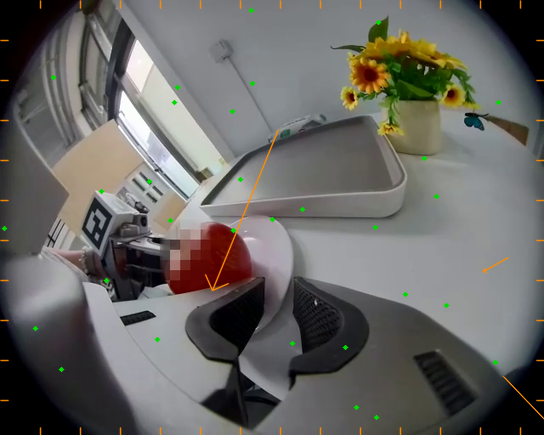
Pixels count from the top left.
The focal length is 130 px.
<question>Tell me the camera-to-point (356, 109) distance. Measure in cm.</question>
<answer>36.8</answer>
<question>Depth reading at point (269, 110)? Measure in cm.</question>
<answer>48.4</answer>
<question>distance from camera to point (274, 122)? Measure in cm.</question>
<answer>52.7</answer>
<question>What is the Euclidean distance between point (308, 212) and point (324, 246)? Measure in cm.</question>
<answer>4.1</answer>
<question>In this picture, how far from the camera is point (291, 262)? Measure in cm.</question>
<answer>12.3</answer>
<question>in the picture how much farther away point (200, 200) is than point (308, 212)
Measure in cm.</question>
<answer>32.5</answer>
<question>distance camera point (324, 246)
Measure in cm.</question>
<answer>11.8</answer>
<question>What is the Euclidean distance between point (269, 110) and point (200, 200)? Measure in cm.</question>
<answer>49.9</answer>
